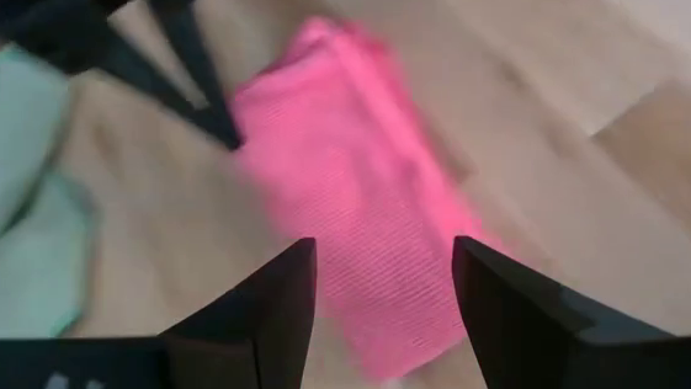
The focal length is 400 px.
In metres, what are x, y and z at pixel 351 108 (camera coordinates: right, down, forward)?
(0.003, -0.045, 0.207)

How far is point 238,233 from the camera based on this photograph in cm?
23.1

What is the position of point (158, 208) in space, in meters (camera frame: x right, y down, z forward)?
(-0.121, 0.009, 0.259)

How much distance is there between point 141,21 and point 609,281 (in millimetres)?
327

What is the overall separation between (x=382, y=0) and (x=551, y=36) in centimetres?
8.6

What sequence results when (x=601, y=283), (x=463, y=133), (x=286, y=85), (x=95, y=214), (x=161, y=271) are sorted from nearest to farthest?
(x=601, y=283), (x=463, y=133), (x=286, y=85), (x=161, y=271), (x=95, y=214)

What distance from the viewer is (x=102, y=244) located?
0.908 feet

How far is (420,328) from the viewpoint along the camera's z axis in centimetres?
18.4

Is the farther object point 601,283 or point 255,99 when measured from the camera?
point 255,99

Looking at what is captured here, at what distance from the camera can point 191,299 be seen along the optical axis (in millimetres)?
239

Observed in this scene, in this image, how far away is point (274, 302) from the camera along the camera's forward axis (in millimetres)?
69

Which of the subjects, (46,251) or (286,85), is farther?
(46,251)

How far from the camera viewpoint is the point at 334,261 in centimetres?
20.4

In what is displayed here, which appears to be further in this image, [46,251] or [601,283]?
[46,251]

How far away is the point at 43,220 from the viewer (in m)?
0.28

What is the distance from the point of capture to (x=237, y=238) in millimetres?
231

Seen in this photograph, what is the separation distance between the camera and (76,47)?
0.13m

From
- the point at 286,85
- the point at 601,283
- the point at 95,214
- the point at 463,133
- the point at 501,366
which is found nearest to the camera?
the point at 501,366

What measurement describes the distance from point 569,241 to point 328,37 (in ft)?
0.51

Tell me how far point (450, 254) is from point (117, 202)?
0.23 metres

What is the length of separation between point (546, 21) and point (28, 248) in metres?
0.34

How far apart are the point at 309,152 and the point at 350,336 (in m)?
0.10

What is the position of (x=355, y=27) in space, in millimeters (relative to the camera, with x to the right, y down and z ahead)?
(5, -90, 214)
